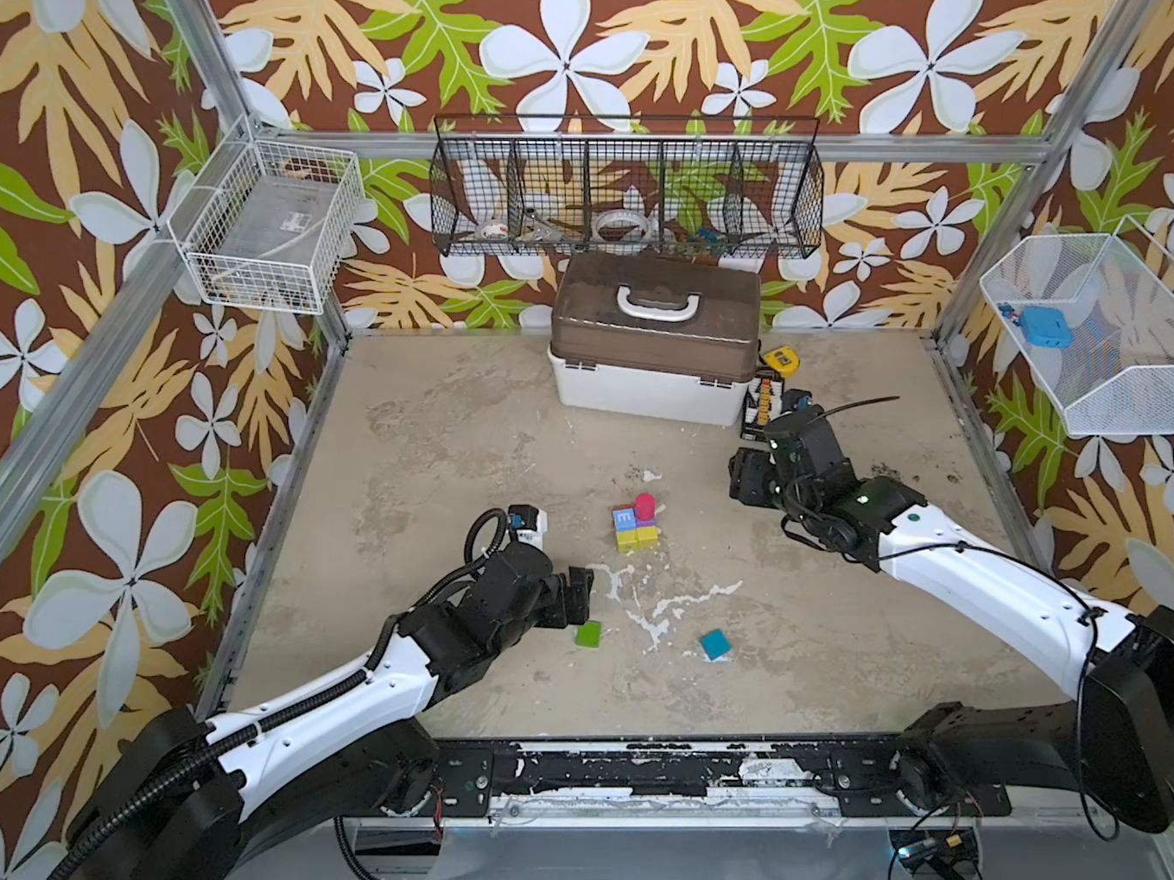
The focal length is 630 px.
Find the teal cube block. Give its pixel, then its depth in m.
(716, 644), 0.863 m
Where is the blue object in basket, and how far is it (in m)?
(1046, 326), 0.870 m
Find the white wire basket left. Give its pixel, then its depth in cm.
(274, 225), 87.3 cm
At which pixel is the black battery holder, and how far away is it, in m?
(764, 402), 1.103 m
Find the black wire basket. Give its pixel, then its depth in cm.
(589, 186), 98.5 cm
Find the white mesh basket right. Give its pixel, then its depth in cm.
(1149, 349), 79.2 cm
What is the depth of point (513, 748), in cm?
78.3
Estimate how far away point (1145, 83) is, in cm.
80.9
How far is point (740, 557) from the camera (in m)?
0.941
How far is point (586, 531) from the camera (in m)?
0.967
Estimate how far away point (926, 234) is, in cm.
110.2
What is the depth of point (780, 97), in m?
0.909
